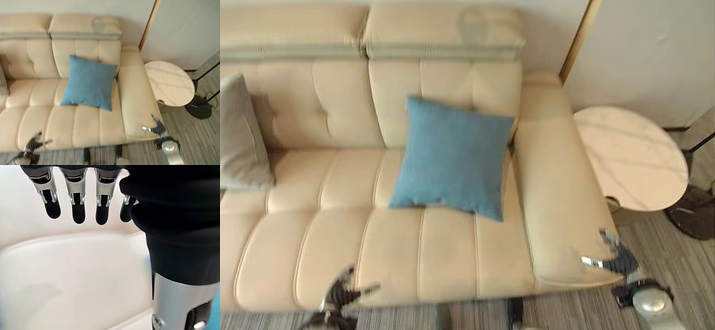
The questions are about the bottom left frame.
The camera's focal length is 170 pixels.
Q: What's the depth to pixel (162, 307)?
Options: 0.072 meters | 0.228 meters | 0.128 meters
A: 0.072 meters
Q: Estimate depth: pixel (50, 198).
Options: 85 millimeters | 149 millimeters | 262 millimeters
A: 149 millimeters
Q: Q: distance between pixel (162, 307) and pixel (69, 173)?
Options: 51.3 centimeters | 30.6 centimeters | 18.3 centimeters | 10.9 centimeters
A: 10.9 centimeters
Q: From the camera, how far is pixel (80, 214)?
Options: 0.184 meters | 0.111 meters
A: 0.184 meters
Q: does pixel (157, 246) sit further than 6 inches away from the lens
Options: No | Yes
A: No
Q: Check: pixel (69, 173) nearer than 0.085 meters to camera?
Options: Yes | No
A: No
